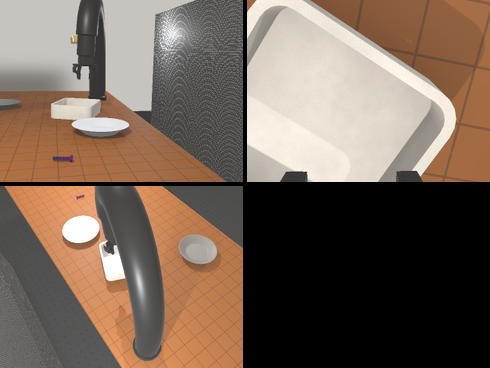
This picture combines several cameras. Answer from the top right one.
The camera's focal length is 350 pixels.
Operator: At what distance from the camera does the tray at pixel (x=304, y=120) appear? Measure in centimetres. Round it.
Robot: 26 cm
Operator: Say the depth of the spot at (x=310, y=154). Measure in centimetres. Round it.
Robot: 27 cm
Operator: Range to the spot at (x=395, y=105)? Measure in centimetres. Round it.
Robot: 26 cm
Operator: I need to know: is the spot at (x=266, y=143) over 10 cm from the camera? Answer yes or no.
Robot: yes
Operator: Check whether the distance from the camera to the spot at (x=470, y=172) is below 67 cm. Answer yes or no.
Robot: yes
